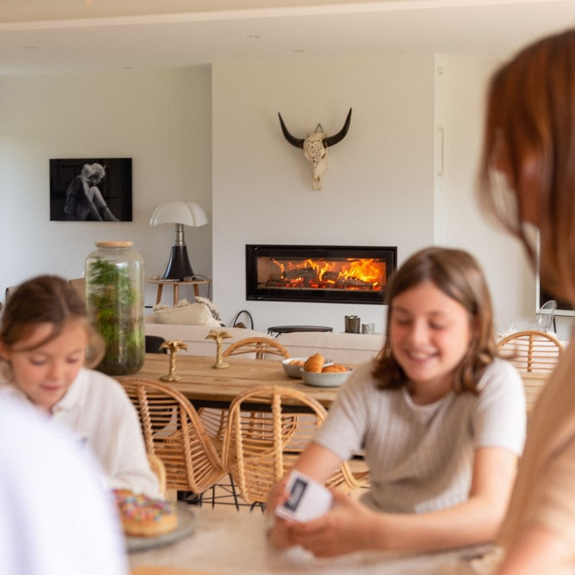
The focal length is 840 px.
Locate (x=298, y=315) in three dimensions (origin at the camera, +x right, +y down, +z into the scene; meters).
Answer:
(0.10, 0.26, 7.65)

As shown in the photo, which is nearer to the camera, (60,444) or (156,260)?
(60,444)

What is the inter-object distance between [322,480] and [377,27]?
5202 millimetres

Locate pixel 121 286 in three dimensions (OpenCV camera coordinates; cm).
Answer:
(-57, 0, 289)

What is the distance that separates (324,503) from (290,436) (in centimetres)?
184

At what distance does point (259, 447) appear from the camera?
9.22 feet

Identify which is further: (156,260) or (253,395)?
(156,260)

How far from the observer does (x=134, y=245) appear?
28.2ft

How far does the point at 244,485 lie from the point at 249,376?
1.52ft

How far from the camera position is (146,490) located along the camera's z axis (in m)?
1.57

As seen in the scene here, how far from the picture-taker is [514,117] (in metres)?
0.72

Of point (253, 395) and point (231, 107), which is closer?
point (253, 395)

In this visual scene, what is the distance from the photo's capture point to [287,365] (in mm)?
3080

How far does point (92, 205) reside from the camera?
8.59m

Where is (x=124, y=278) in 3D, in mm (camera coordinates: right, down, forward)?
(-560, -31, 2891)

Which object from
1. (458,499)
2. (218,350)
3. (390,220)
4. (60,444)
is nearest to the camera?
(60,444)

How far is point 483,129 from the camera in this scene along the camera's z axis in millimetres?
777

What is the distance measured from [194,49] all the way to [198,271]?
7.50 feet

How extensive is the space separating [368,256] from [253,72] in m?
1.96

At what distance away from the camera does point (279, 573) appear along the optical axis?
1.20 meters

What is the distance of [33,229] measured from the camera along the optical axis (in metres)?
8.90

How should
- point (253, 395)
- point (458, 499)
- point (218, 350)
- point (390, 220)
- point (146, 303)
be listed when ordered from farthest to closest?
point (146, 303)
point (390, 220)
point (218, 350)
point (253, 395)
point (458, 499)

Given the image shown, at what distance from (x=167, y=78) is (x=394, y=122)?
246 cm
